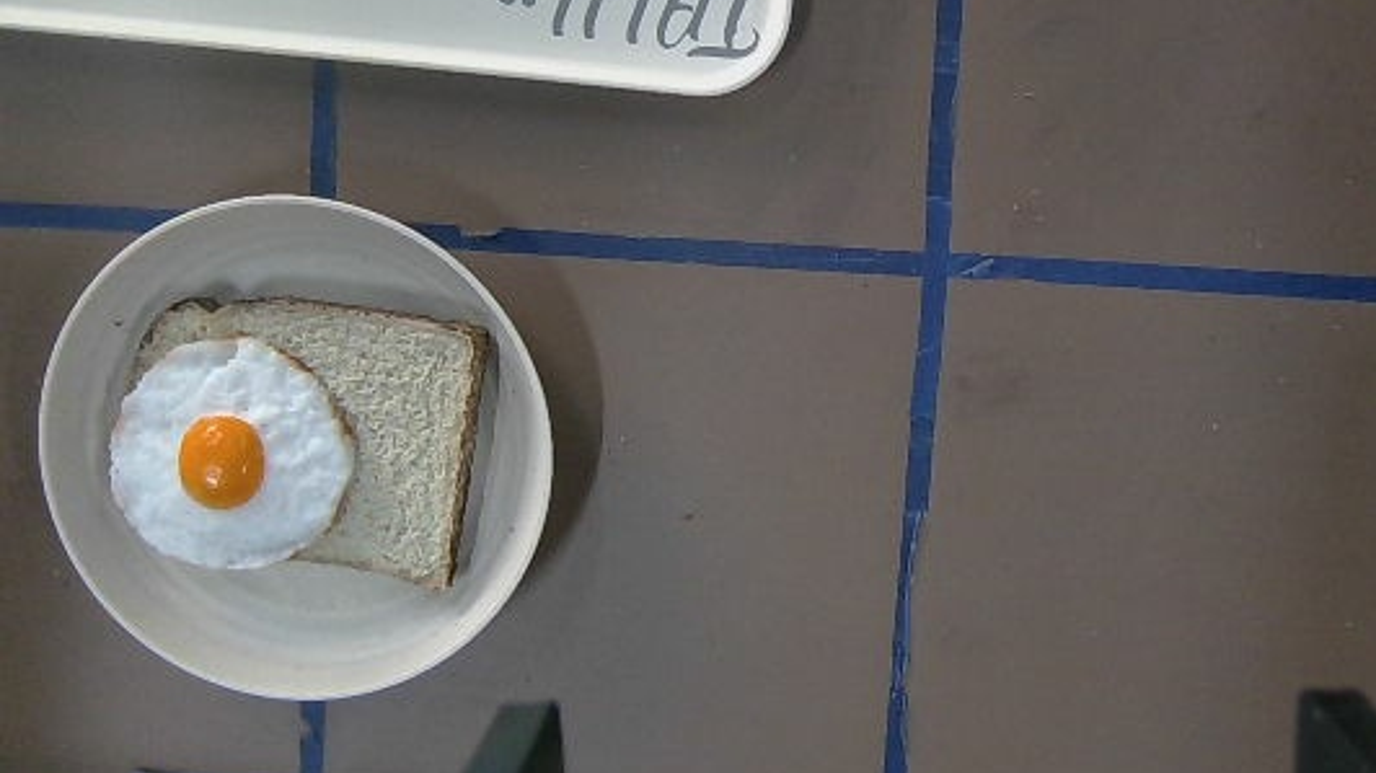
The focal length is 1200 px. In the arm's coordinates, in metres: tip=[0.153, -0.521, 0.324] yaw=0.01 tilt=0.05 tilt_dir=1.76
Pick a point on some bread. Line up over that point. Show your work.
Bread: pixel (404, 373)
Spot straight below the gripper: (872, 395)
Error right in the picture: about -0.181 m
Error up in the picture: about 0.014 m
Picture right, in the arm's axes = (cos(yaw), sin(yaw)) = (cos(0.01), sin(0.01)) = (1.000, 0.010)
Picture up, in the arm's axes = (-sin(yaw), cos(yaw)) = (-0.010, 1.000)
Move = error right * picture right + error up * picture up = -0.181 * (1.000, 0.010) + 0.014 * (-0.010, 1.000) = (-0.181, 0.012) m
New position = tip + move = (0.153, -0.521) + (-0.181, 0.012) = (-0.028, -0.509) m
Length of the move = sqrt((-0.181)^2 + 0.012^2) = 0.181 m
Lined up already (within 0.02 m)? 0.181 >= 0.02, so no
